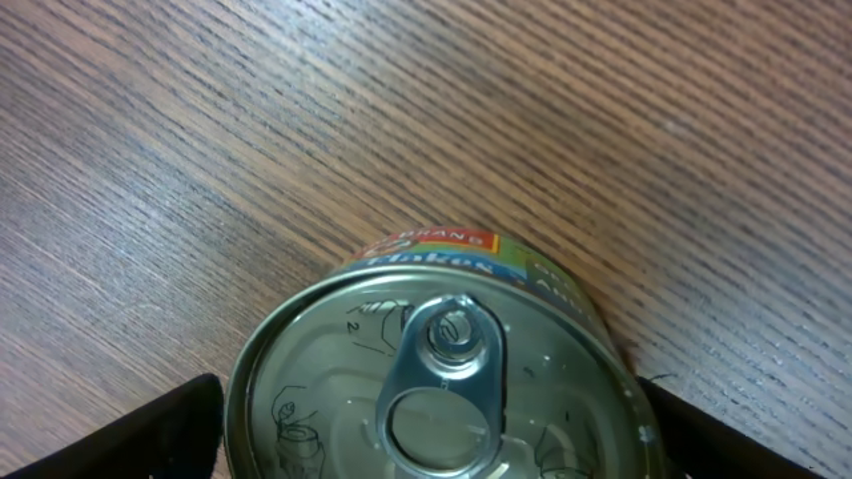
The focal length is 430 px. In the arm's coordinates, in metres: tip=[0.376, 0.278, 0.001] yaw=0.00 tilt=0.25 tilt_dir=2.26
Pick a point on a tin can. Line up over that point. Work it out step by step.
Tin can: pixel (439, 379)
Spot straight below the gripper: (420, 396)
Error right in the image ≈ 0.007 m
Error up in the image ≈ 0.017 m
Image right, in the arm's axes = (cos(yaw), sin(yaw)) = (cos(0.00), sin(0.00)) = (1.000, 0.000)
Image up, in the arm's axes = (-sin(yaw), cos(yaw)) = (0.000, 1.000)
Move = error right × image right + error up × image up = 0.007 × (1.000, 0.000) + 0.017 × (0.000, 1.000) = (0.007, 0.017) m
Goal = tip + move = (0.376, 0.278) + (0.007, 0.017) = (0.383, 0.295) m
Distance to move = √(0.007² + 0.017²) = 0.018 m
Lined up before the move (within 0.02 m)? 0.018 < 0.02, so yes
